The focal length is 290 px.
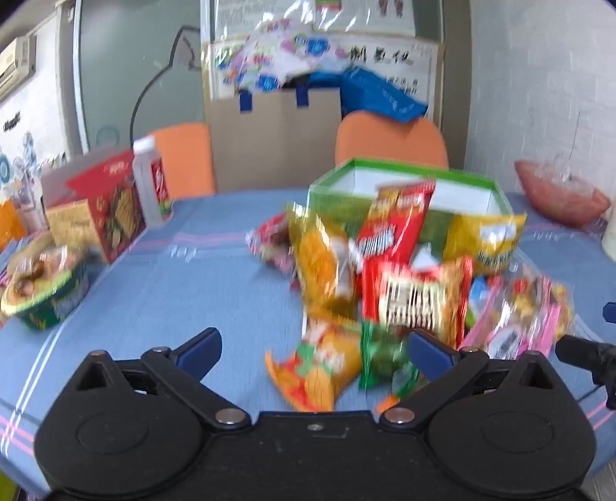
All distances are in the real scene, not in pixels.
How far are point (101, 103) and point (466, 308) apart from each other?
4.936 ft

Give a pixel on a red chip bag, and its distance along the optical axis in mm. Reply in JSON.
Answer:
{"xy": [393, 227], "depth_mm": 270}

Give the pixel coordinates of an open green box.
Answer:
(331,185)

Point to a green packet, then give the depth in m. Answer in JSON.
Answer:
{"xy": [381, 355], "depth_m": 0.182}

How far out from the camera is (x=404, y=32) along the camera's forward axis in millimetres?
793

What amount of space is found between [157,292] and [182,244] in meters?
0.11

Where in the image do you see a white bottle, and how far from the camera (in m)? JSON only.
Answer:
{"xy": [150, 185], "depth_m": 0.406}

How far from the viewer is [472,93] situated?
0.90 metres

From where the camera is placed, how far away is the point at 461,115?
978 mm

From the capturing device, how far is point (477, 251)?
25.0 centimetres

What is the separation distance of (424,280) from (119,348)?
289mm

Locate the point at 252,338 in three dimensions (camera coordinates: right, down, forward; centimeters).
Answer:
(-5.7, 6.8, 24.4)

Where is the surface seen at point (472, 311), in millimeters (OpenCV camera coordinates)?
(135, 42, 218)

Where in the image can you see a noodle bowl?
(42,285)

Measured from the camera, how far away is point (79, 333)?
23.0cm

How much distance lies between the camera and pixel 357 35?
0.82 m

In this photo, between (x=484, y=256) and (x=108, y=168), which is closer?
(x=484, y=256)

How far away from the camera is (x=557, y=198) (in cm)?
38.5

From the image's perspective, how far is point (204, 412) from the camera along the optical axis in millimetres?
58

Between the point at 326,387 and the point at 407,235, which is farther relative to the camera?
the point at 407,235

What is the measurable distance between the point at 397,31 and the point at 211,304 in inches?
44.55

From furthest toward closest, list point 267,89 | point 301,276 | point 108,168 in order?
point 267,89, point 108,168, point 301,276

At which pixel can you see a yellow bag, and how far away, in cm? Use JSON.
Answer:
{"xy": [485, 239], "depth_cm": 24.9}
